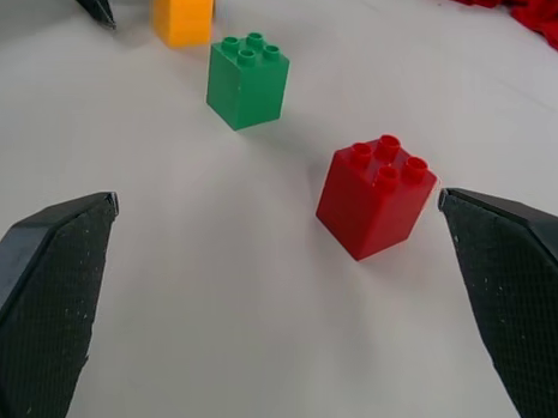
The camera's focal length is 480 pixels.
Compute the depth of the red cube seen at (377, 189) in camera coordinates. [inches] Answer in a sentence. The red cube seen at (377, 189) lies at roughly 7.1 inches from the camera.
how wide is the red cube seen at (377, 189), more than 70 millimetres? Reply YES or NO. NO
